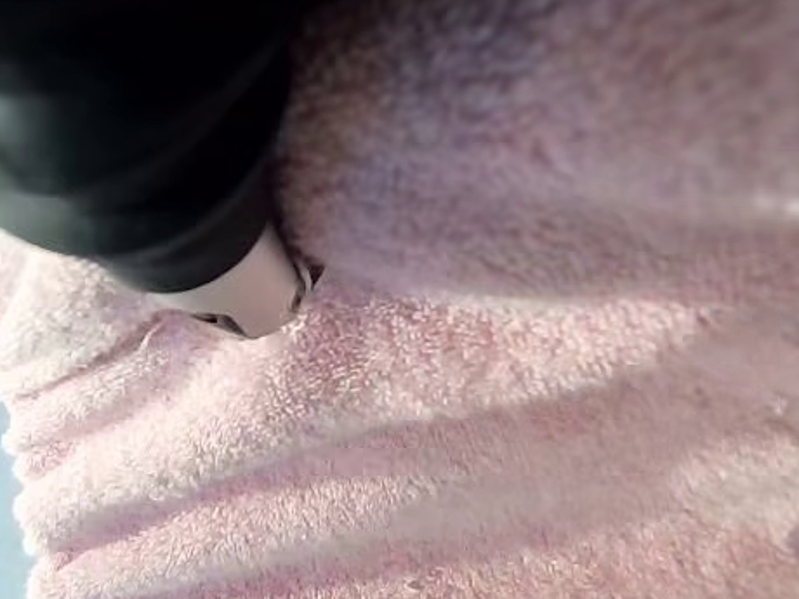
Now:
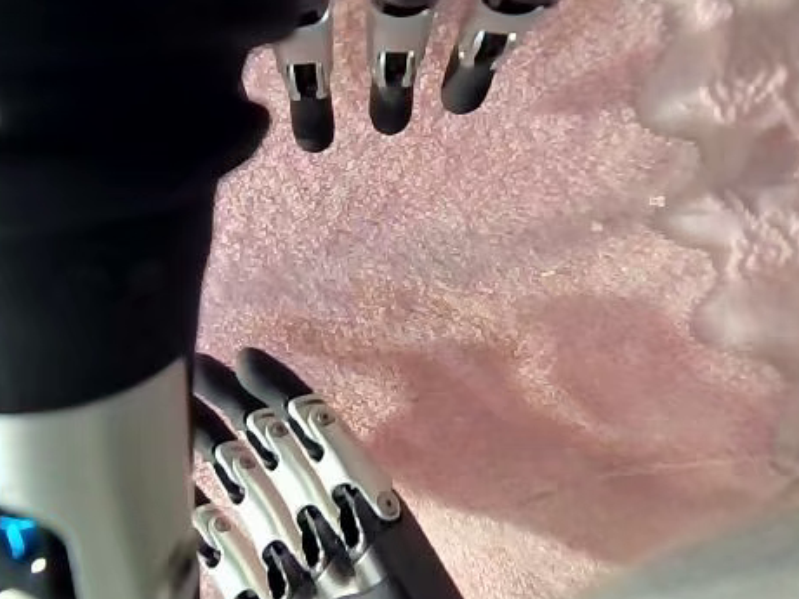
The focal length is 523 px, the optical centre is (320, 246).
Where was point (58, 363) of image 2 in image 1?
on the gripper
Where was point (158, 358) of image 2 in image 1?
on the gripper
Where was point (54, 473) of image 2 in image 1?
moved
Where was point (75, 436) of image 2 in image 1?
moved
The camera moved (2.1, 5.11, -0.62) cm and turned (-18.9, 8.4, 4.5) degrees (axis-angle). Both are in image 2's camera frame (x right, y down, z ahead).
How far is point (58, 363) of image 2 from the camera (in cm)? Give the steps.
Same point in image 1: it moves with the camera, so can't triangulate
Depth ≈ 5.7 cm
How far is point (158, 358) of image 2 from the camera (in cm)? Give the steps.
Same point in image 1: it moves with the camera, so can't triangulate
Depth ≈ 6.5 cm
